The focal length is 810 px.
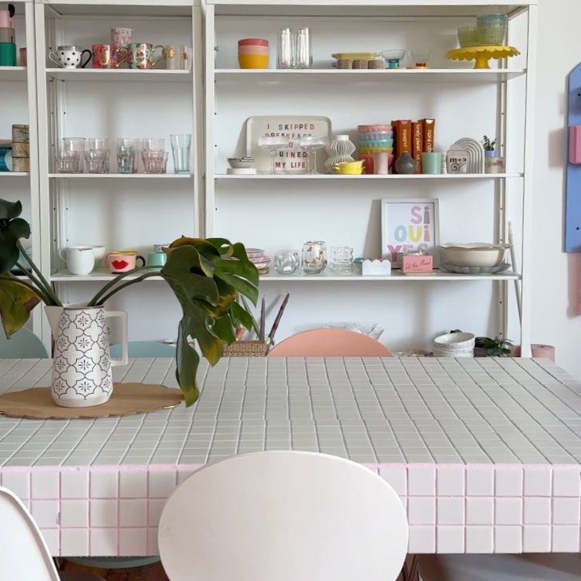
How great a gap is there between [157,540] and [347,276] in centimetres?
202

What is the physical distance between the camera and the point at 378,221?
11.2 feet

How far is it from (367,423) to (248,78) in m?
2.02

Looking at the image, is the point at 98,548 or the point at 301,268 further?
the point at 301,268

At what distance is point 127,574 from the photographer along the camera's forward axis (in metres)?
2.45

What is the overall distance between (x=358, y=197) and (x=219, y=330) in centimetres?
185

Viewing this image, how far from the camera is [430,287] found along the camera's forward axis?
3.48 meters

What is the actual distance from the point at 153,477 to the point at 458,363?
1050mm

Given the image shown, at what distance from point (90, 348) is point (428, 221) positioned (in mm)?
2053

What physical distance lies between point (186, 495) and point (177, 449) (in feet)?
0.92

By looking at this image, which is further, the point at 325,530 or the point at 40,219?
the point at 40,219

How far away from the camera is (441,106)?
3370 millimetres

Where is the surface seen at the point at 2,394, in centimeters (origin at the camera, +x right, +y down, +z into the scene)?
(-63, 23, 177)

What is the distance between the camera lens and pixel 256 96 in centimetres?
335

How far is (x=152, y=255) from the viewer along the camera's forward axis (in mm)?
3129

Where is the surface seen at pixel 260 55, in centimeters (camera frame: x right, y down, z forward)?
(-11, -89, 307)

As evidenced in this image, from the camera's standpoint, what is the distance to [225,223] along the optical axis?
134 inches

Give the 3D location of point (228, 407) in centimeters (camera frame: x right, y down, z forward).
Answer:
(-13, 24, 167)

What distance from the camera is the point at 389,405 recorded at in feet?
5.51

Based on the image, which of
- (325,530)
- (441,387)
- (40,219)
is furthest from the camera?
(40,219)

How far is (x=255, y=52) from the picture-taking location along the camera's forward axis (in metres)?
3.07

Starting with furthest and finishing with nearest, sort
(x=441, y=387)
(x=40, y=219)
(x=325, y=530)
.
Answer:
(x=40, y=219)
(x=441, y=387)
(x=325, y=530)

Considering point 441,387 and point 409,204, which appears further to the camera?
point 409,204
